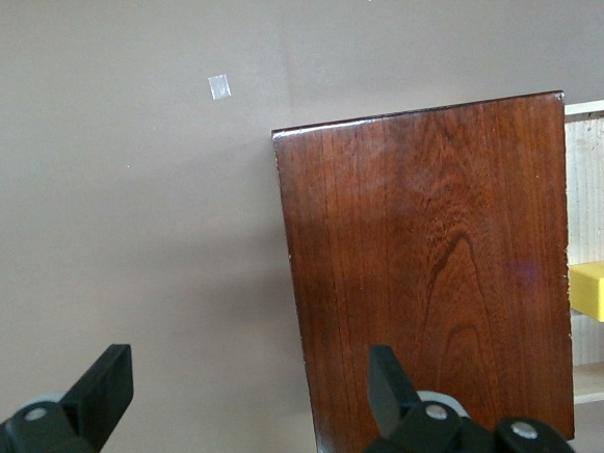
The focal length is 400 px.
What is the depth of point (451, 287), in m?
0.365
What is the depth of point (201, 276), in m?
0.572
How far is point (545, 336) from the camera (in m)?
0.375
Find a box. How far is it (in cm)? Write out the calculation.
Position in the image: (588, 292)
Opposite edges: (586, 264), (586, 314)
Size in pixels = 314 - 264 = 50 px
Actual size ≈ 5.4 cm
Depth = focal length · actual size / size in pixels = 400 · 5.4 / 50 = 43.2 cm
